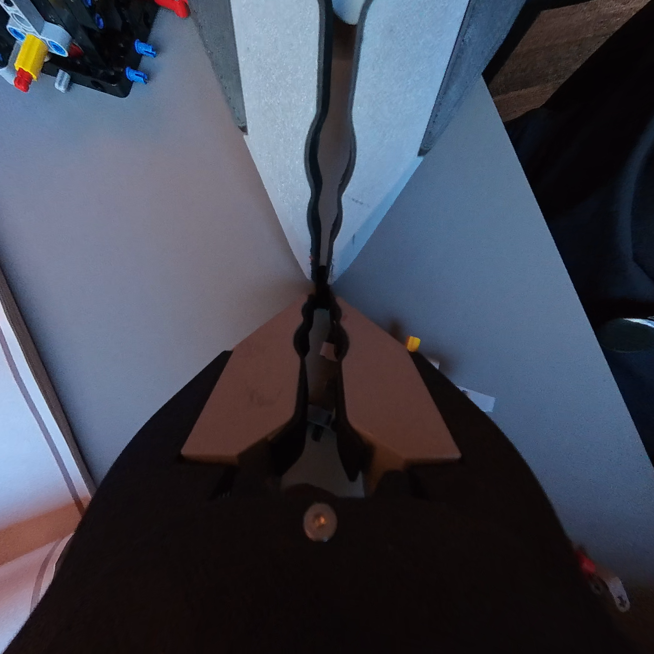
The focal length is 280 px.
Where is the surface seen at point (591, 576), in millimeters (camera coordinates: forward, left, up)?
(156, -143, -136)

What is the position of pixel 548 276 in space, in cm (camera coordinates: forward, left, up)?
(18.0, -14.0, 3.2)

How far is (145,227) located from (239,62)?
0.314ft

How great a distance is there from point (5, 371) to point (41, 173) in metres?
0.10

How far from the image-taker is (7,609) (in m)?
0.09

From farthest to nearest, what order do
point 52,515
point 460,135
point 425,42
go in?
1. point 460,135
2. point 52,515
3. point 425,42

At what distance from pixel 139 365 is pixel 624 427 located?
11.10 inches

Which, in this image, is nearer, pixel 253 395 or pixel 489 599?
pixel 489 599

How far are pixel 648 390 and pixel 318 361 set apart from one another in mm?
238

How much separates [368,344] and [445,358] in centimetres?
8.6

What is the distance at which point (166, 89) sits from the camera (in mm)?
153

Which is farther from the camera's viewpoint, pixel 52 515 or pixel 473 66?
pixel 52 515

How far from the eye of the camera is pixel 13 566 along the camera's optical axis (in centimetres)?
10.3

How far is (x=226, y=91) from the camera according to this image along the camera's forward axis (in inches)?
3.44

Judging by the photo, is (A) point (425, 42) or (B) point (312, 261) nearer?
(A) point (425, 42)

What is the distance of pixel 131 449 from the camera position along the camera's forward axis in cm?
6.5

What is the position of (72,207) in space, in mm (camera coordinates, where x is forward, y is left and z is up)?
(139, 128, 60)

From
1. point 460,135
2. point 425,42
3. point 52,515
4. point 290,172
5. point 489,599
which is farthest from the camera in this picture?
point 460,135

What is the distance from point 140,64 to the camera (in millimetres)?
152

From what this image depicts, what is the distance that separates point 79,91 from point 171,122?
0.154ft

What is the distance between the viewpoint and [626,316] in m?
0.19

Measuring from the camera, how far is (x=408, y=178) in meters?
0.10

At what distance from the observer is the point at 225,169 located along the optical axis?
0.15 metres
